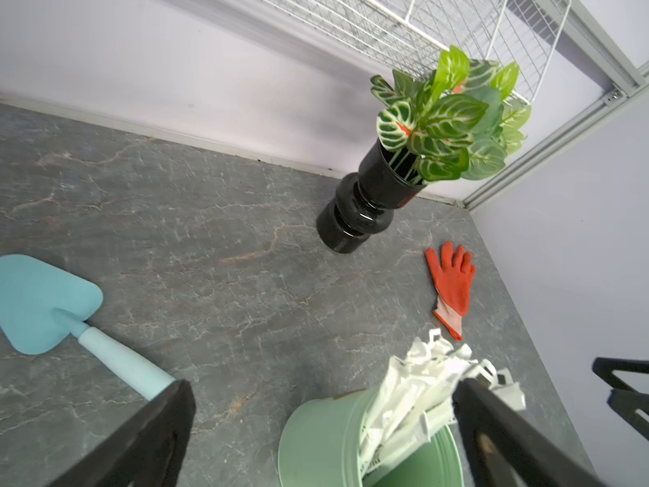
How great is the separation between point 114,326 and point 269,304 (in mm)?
174

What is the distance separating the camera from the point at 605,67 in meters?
0.492

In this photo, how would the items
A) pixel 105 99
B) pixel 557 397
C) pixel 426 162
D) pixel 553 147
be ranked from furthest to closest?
pixel 553 147 > pixel 557 397 > pixel 105 99 > pixel 426 162

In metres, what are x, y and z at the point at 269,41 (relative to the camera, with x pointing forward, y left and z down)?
(0.373, 0.077, -0.261)

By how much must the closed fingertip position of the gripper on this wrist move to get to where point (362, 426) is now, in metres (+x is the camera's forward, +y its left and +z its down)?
(0.103, -0.029, 0.074)

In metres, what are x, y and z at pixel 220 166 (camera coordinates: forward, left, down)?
(0.447, 0.173, -0.119)

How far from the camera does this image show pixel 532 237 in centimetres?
70.6

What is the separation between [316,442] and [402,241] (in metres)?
0.424

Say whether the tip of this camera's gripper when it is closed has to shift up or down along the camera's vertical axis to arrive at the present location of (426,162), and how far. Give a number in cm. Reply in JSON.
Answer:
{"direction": "up", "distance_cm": 12.8}

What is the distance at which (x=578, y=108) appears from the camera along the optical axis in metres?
0.619

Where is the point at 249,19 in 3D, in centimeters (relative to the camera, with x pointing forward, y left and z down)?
(34.8, 9.8, -27.1)

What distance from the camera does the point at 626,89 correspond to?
1.823ft

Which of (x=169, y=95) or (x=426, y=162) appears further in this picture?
(x=169, y=95)

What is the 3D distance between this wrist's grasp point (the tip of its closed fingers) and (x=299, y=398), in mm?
281

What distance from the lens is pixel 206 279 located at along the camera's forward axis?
35.3 cm

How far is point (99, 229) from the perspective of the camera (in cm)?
31.9

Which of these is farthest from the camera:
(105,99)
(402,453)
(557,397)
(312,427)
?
(557,397)

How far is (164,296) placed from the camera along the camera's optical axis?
0.321 meters

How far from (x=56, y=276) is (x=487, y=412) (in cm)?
37.3

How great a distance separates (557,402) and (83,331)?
834 mm

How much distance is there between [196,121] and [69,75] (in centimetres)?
15.7

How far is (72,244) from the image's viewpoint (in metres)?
0.300

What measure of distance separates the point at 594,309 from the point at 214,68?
0.842 m

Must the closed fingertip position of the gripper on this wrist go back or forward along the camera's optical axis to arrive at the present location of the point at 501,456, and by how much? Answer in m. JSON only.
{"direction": "back", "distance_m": 0.022}

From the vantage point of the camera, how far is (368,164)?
1.215 feet

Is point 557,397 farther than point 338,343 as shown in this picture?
Yes

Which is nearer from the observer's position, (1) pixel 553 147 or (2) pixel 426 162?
(2) pixel 426 162
